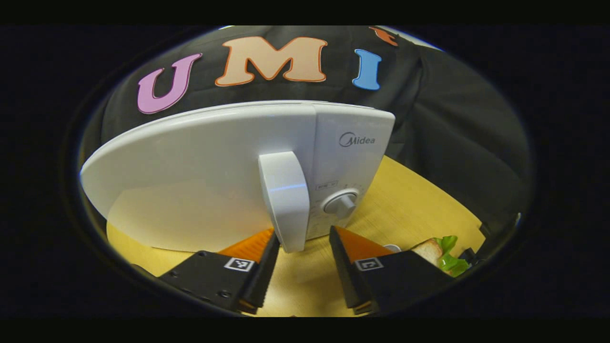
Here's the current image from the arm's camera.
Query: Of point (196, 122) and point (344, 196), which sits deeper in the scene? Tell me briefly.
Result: Probably point (344, 196).
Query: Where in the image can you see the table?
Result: (405, 200)
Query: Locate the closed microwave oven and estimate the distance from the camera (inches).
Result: (228, 166), 3.9 inches
